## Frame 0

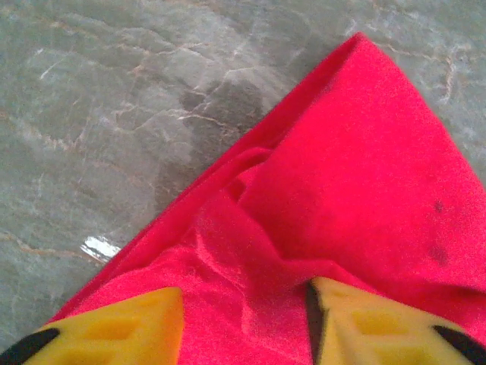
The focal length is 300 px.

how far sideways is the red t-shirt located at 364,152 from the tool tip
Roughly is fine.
Right by 4 cm
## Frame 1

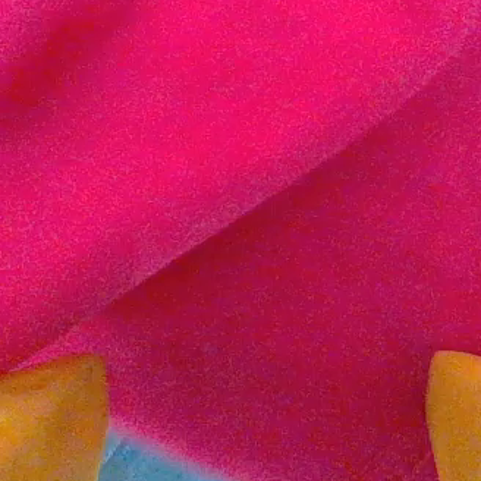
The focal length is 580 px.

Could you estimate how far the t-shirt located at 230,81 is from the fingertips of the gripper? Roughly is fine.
5 cm
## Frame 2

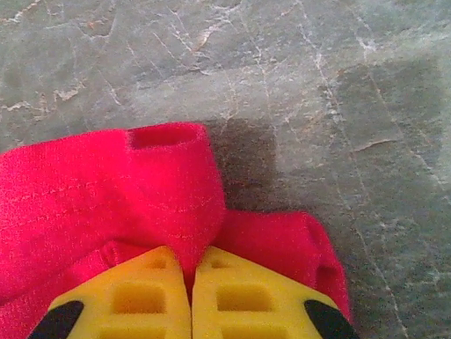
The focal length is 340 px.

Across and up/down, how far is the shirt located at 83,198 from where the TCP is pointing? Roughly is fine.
Left by 3 cm, up by 2 cm
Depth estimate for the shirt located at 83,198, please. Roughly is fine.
9 cm
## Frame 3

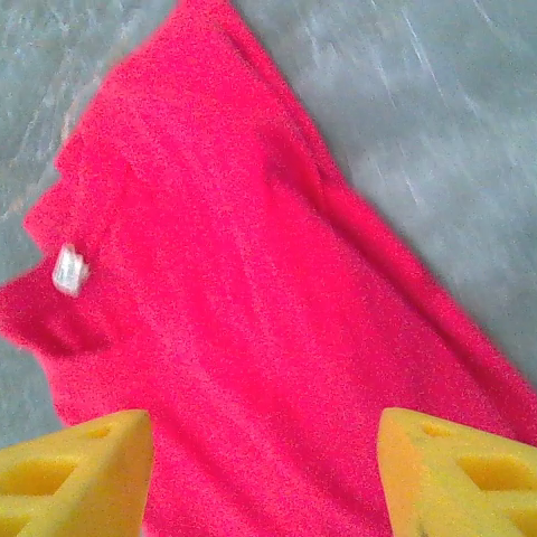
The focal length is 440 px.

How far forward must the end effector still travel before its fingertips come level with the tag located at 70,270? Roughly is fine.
15 cm
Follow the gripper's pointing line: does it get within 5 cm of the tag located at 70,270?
No
